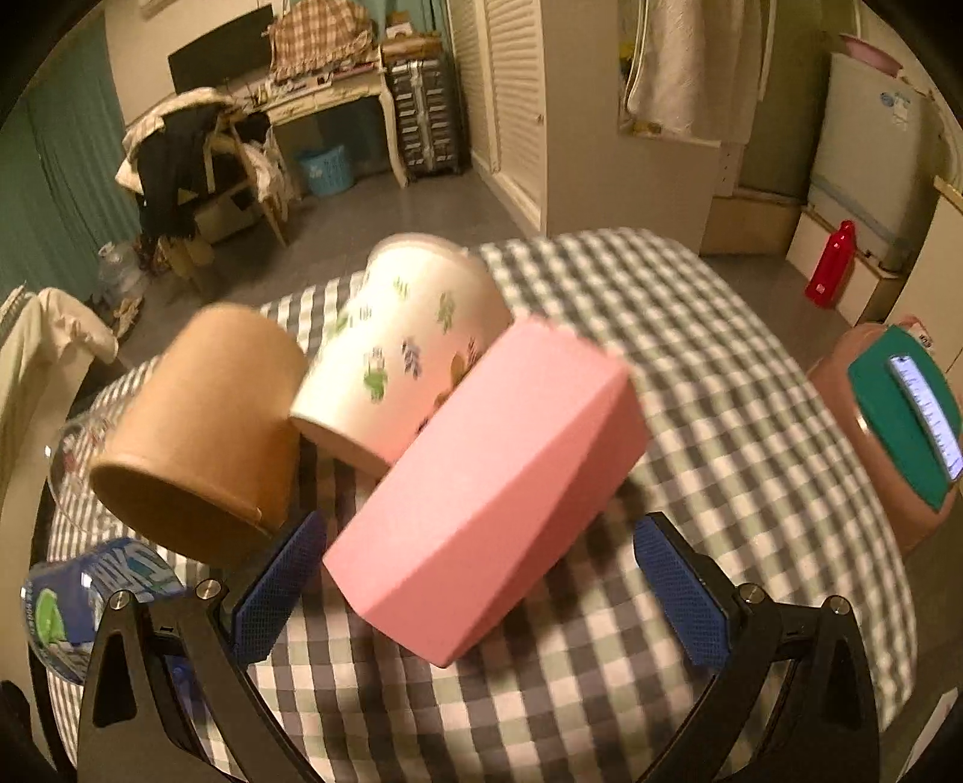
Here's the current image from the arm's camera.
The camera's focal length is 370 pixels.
**The pink faceted cup at (494,482) — how wide is it in reality?**
~5.4 cm.

**How far do you reckon the pink faceted cup at (494,482) is from the brown paper cup at (199,422)?**
~9.1 cm.

**Which of these is closer to the viewer: the white flowered cup at (410,344) or the brown paper cup at (199,422)?**
The brown paper cup.

